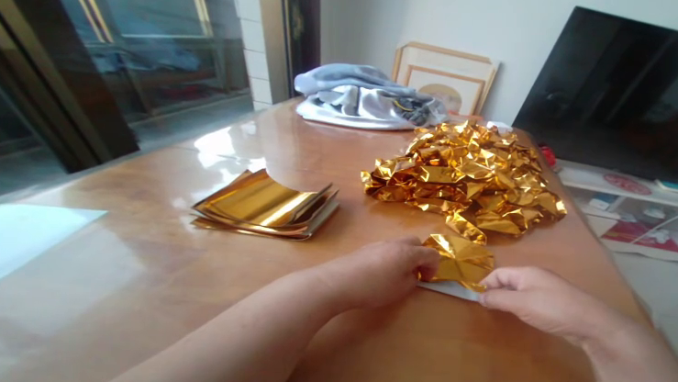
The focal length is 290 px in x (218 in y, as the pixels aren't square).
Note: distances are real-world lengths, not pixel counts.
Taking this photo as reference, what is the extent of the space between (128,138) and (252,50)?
85.3cm

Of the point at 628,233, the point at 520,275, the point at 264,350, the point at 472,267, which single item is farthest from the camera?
the point at 628,233

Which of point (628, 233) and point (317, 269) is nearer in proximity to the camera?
point (317, 269)

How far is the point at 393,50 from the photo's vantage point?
144.3 centimetres

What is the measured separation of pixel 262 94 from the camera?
1561 millimetres

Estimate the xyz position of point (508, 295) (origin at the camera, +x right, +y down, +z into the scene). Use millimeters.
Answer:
(154, 129, 233)

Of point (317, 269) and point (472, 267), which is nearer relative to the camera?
point (317, 269)

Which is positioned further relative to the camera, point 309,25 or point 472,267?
point 309,25

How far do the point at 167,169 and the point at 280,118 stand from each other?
3.438 ft

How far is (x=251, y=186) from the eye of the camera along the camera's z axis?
463 millimetres

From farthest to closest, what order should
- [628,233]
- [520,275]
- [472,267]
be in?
1. [628,233]
2. [472,267]
3. [520,275]

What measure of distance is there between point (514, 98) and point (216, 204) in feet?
4.407

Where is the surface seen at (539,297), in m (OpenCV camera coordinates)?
(0.168, 0.123, 0.207)

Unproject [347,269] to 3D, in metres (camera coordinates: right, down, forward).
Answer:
(0.008, 0.088, 0.251)

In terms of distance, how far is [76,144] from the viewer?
0.815 m

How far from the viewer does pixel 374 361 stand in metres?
0.251

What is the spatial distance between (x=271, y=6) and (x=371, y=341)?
1.424m

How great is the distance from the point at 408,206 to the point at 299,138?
1180 millimetres

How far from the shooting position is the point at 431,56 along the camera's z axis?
135.6 centimetres

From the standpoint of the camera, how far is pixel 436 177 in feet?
1.455

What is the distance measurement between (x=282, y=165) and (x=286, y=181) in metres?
0.140

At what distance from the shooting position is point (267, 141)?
180.8cm

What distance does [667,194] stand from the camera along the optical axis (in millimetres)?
1056
